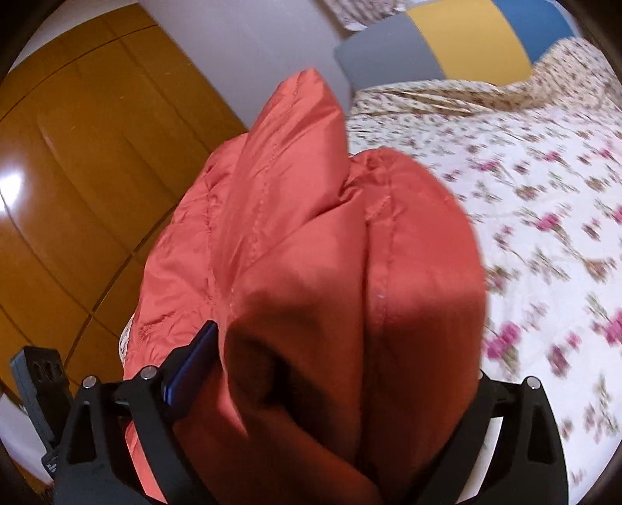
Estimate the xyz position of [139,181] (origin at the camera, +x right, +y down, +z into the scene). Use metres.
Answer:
(-0.924, -0.426, 0.998)

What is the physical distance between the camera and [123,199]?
3.057 feet

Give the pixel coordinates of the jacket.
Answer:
(311,253)

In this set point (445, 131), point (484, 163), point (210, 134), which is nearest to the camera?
point (484, 163)

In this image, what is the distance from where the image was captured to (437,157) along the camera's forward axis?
0.28 m

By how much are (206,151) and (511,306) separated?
1.61m

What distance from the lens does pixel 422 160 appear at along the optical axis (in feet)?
0.96

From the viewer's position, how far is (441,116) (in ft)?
2.14

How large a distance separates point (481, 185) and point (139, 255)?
1336mm

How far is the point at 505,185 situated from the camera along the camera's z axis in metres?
0.18

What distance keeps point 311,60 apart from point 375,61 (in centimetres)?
52.7

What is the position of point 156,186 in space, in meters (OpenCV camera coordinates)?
(-0.851, -0.412, 1.078)

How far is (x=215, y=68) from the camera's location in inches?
46.48

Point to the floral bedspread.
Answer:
(544, 233)

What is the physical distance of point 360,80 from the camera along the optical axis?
75.2 cm

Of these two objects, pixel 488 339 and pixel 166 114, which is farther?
pixel 166 114

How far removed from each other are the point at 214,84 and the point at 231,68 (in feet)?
0.73

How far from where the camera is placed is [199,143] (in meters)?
1.27

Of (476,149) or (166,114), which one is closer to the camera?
(476,149)

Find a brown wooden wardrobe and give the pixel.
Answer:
(78,175)
